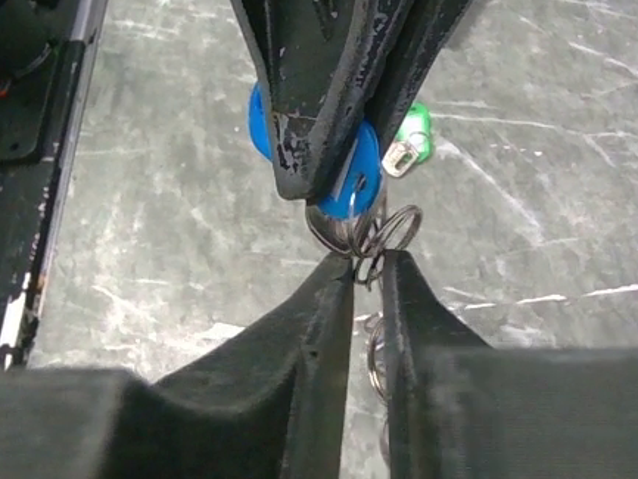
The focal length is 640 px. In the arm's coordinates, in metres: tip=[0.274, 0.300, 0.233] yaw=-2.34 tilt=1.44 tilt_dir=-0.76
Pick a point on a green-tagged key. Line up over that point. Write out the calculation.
Green-tagged key: at (411, 151)
Going straight down, the gripper lands at: (409, 447)
Offset right in the image ≈ 0.004 m
Offset up in the image ≈ 0.185 m
Image right, in the arm's axes = (cos(yaw), sin(yaw)) = (cos(-2.34), sin(-2.34)) = (-0.696, -0.718)
Image up, in the arm's axes = (-sin(yaw), cos(yaw)) = (0.718, -0.696)
Move = offset right · image right + offset up · image up = 0.004 · (-0.696, -0.718) + 0.185 · (0.718, -0.696) = (0.130, -0.132) m
Target = tip + move = (0.274, 0.300) + (0.130, -0.132) = (0.404, 0.168) m
Distance to move = √(0.130² + (-0.132)²) = 0.185 m
Lined up before the move (within 0.02 m)? 0.185 ≥ 0.02, so no
